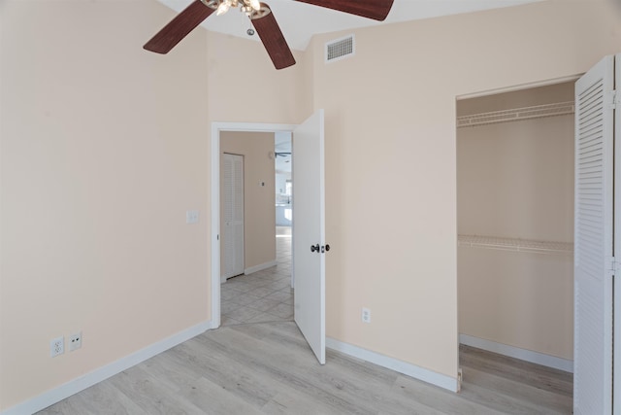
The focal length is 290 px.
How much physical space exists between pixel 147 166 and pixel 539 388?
11.1 ft

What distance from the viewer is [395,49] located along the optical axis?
7.25ft

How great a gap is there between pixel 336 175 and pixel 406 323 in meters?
1.30

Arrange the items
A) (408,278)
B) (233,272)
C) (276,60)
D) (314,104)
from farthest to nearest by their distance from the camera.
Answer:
(233,272), (314,104), (408,278), (276,60)

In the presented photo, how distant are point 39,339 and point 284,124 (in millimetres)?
2472

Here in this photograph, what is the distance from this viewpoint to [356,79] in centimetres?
238

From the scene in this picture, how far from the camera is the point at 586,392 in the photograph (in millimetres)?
1559

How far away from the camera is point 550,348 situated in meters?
2.28

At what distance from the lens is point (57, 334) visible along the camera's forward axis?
1.92m

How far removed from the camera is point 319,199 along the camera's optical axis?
2271 millimetres

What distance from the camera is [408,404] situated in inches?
74.0

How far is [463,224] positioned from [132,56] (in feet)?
10.2

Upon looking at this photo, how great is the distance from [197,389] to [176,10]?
3.02m

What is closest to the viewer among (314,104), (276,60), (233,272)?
(276,60)

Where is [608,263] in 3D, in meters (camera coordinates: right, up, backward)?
(1.43, -0.27, -1.40)

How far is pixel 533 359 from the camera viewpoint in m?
2.34

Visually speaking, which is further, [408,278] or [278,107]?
[278,107]

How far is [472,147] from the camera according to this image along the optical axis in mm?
2545

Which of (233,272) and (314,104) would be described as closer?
(314,104)

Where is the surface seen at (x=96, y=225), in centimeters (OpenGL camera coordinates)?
(-155, -13, -210)

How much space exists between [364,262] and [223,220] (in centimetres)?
275

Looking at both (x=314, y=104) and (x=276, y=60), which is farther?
(x=314, y=104)

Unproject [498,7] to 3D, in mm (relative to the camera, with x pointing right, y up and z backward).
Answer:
(1204, 1282, -1864)
